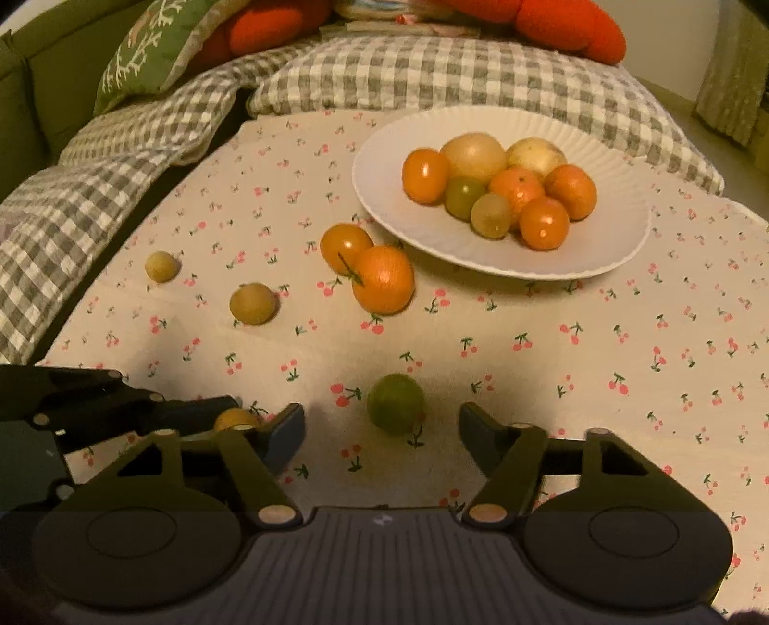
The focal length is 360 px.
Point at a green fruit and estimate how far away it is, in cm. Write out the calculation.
Pixel: (396, 403)
Opposite edges: (380, 429), (415, 381)
Apparent size = √((415 - 380)² + (429 - 381)²) = 59 px
Actual size ≈ 2.7 cm
Distance = focal length · actual size / apparent size = 360 · 2.7 / 59 = 16.5 cm
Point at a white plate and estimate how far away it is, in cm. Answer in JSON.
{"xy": [614, 250], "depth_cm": 16.8}
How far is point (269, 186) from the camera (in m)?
0.299
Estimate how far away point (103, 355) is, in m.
0.212
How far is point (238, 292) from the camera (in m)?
0.203
